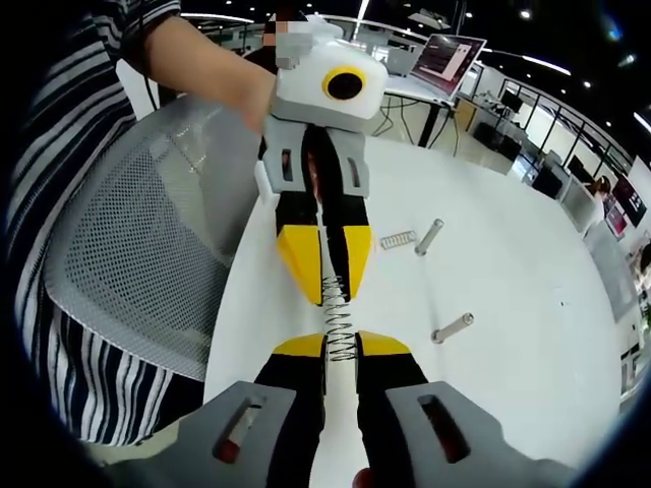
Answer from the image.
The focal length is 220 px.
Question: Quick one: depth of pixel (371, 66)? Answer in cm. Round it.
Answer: 10 cm

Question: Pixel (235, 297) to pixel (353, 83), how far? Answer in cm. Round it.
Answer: 21 cm

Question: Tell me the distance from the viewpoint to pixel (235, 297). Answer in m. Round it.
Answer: 0.20 m

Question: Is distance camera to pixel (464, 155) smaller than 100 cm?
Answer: no

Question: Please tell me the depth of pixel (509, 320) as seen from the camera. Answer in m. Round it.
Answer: 0.21 m

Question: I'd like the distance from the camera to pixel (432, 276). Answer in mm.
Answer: 250 mm

